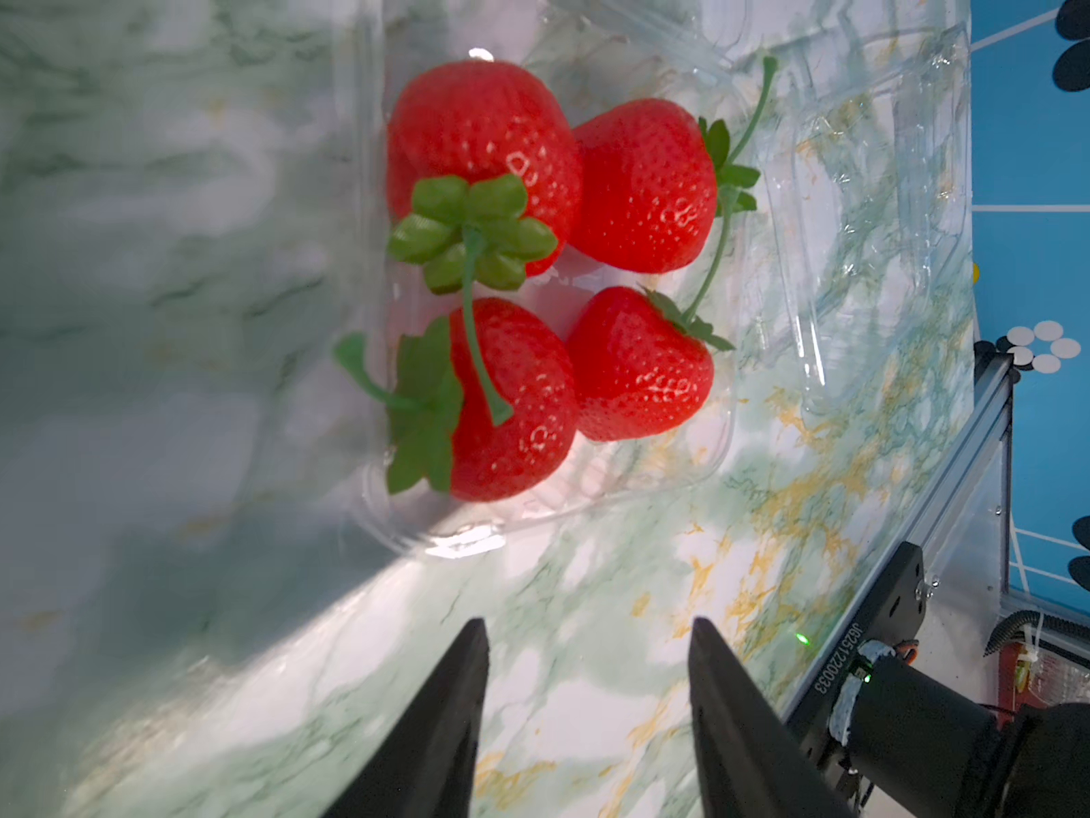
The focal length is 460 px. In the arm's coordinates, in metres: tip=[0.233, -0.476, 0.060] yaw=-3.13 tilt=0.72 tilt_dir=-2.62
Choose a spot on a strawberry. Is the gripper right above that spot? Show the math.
Strawberry: pixel (483, 461)
Spot straight below the gripper: (486, 562)
Gap right in the picture ~ -0.016 m
Gap up in the picture ~ 0.038 m
Picture right, in the arm's axes = (cos(yaw), sin(yaw)) = (cos(-3.13), sin(-3.13)) = (-1.000, -0.012)
Picture up, in the arm's axes = (-sin(yaw), cos(yaw)) = (0.012, -1.000)
Move = gap right * picture right + gap up * picture up = -0.016 * (-1.000, -0.012) + 0.038 * (0.012, -1.000) = (0.016, -0.038) m
Target = tip + move = (0.233, -0.476) + (0.016, -0.038) = (0.249, -0.514) m
Distance to move = sqrt(0.016**2 + (-0.038)**2) = 0.041 m
Lined up (within 0.02 m)? 0.041 >= 0.02, so no
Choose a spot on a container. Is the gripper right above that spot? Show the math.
Container: pixel (864, 155)
Spot straight below the gripper: (486, 562)
Gap right in the picture ~ 0.201 m
Gap up in the picture ~ 0.136 m
Picture right, in the arm's axes = (cos(yaw), sin(yaw)) = (cos(-3.13), sin(-3.13)) = (-1.000, -0.012)
Picture up, in the arm's axes = (-sin(yaw), cos(yaw)) = (0.012, -1.000)
Move = gap right * picture right + gap up * picture up = 0.201 * (-1.000, -0.012) + 0.136 * (0.012, -1.000) = (-0.199, -0.138) m
Target = tip + move = (0.233, -0.476) + (-0.199, -0.138) = (0.034, -0.614) m
Distance to move = sqrt((-0.199)**2 + (-0.138)**2) = 0.242 m
Lined up (within 0.02 m)? 0.242 >= 0.02, so no
